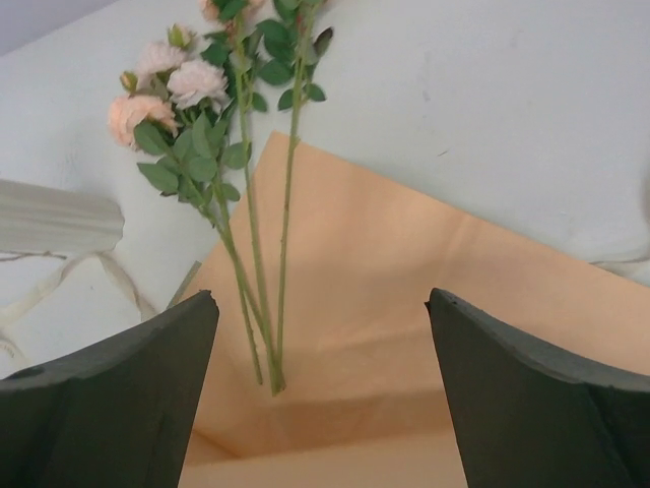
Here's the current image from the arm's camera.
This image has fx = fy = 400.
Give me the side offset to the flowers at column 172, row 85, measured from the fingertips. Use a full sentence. The left/right gap between the gripper fingers and the flowers at column 172, row 85 measures 18.7 centimetres left.
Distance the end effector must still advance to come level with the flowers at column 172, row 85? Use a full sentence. The along-axis distance from the fingertips to the flowers at column 172, row 85 works out to 37.7 centimetres.
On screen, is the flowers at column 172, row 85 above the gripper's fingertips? Yes.
